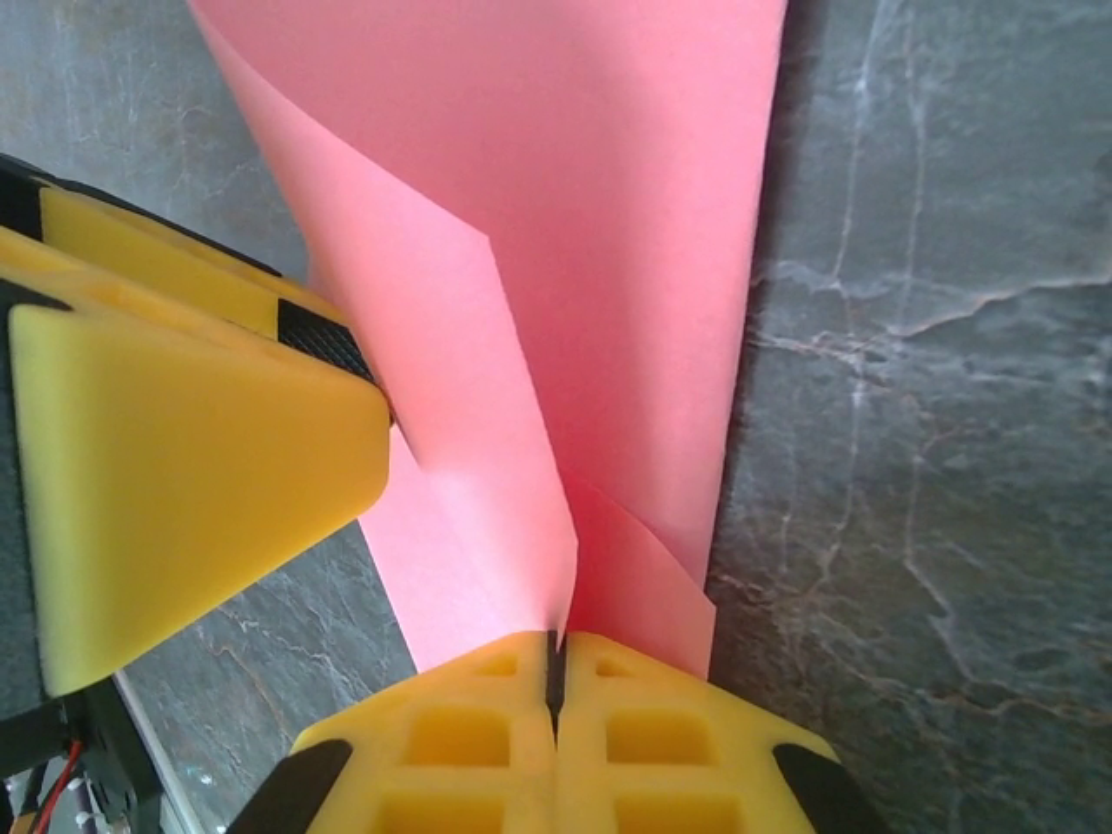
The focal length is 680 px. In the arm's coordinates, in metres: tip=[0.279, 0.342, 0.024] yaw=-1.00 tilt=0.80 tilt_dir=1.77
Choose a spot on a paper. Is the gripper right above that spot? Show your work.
Paper: at (591, 209)
Going straight down, the gripper lands at: (594, 650)
Error right in the image ≈ 0.003 m
Error up in the image ≈ 0.061 m
Image right, in the arm's axes = (cos(yaw), sin(yaw)) = (cos(-1.00), sin(-1.00)) = (0.540, -0.841)
Image up, in the arm's axes = (-sin(yaw), cos(yaw)) = (0.841, 0.540)
Move = error right × image right + error up × image up = 0.003 × (0.540, -0.841) + 0.061 × (0.841, 0.540) = (0.053, 0.030) m
Target = tip + move = (0.279, 0.342) + (0.053, 0.030) = (0.332, 0.372) m
Distance to move = √(0.053² + 0.030²) = 0.061 m
Lined up (within 0.02 m)? 0.061 ≥ 0.02, so no
